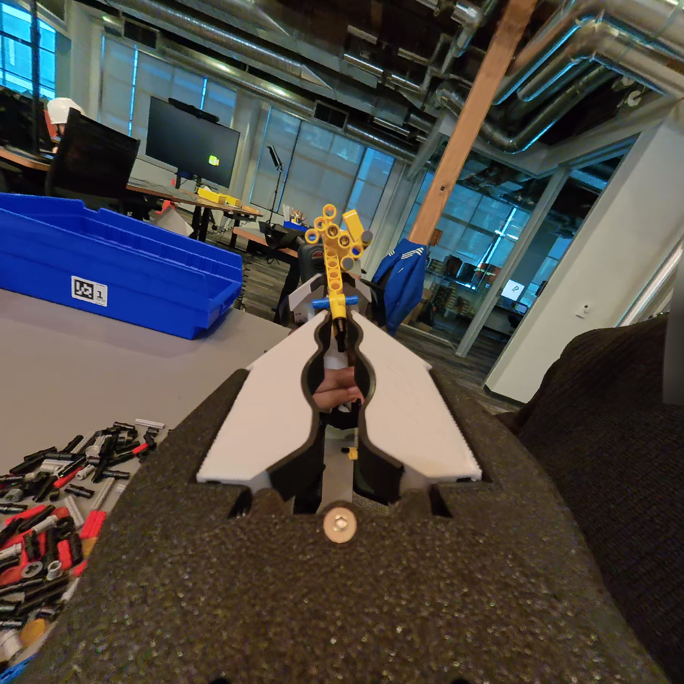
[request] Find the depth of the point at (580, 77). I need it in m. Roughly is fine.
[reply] approx. 2.38 m
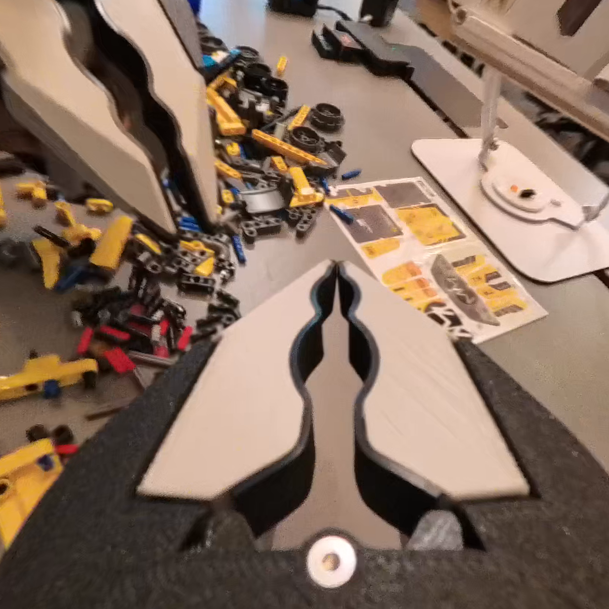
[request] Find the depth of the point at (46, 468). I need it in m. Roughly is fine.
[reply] approx. 0.18 m
